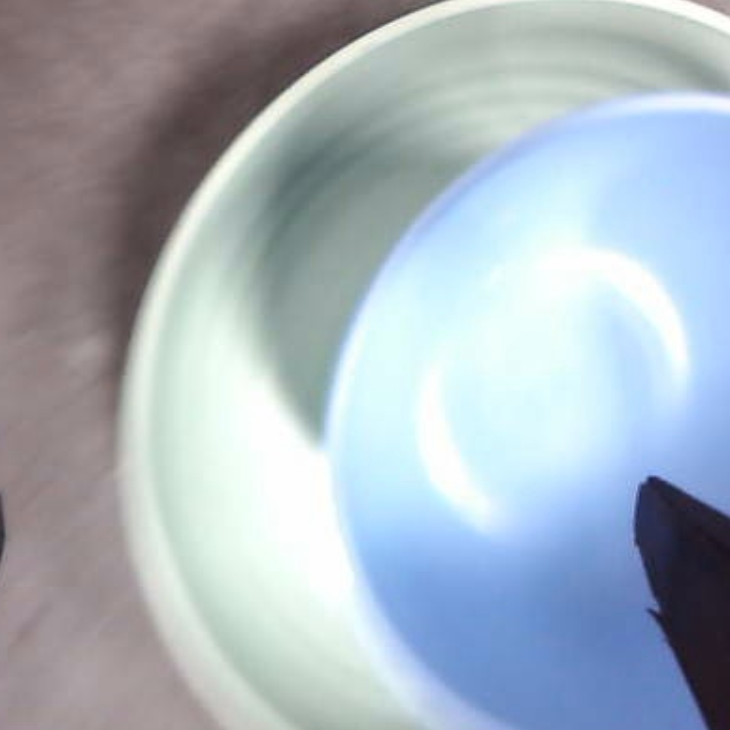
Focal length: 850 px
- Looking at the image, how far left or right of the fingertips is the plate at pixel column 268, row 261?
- Around 1.4 centimetres left.
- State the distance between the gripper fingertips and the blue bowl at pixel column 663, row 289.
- 12.1 centimetres.
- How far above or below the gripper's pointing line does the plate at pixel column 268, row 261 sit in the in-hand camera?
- Go 1.0 centimetres up.
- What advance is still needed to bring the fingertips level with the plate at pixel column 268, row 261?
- About 8.4 centimetres.
